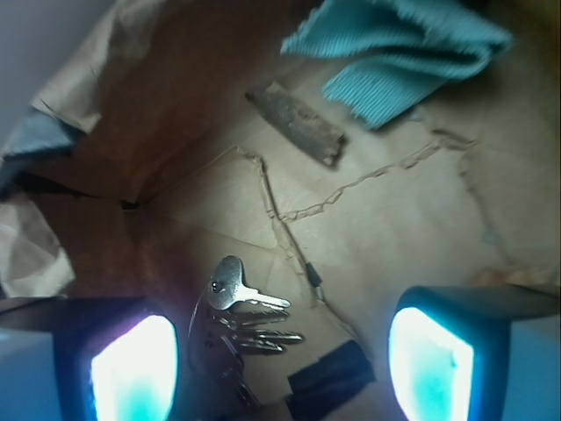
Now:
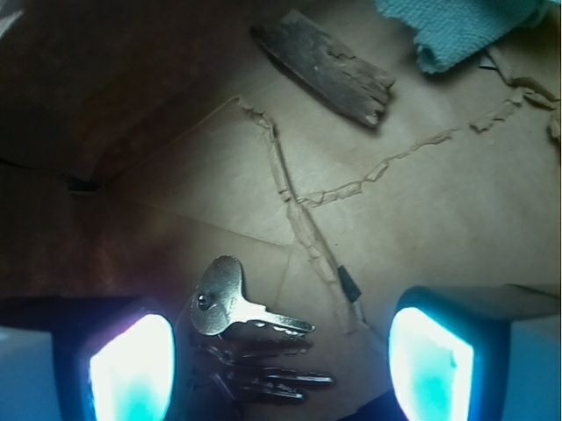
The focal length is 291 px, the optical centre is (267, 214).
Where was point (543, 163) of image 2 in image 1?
[454, 190]
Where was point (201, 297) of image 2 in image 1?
[214, 284]
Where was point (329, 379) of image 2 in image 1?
[299, 337]
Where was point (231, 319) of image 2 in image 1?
[235, 299]
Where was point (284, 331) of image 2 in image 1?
[269, 306]
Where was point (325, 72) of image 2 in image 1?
[296, 127]
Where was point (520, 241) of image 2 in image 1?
[432, 246]
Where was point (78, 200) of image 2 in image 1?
[126, 217]
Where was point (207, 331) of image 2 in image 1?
[218, 307]
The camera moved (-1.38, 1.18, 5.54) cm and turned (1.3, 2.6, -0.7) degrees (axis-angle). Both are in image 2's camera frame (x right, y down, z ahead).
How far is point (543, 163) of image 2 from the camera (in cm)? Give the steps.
Same point in image 1: (454, 190)
Lens distortion: too large to triangulate
Depth ≈ 10.4 cm
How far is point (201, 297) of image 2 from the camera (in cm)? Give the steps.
Same point in image 1: (214, 284)
Lens distortion: small
Corrected for the turn = (214, 284) rotated by (-1.3, -2.6, 0.7) degrees = (199, 291)
Disparity in y = 291 - 297 = -6 px, too small to triangulate
Depth ≈ 13.0 cm
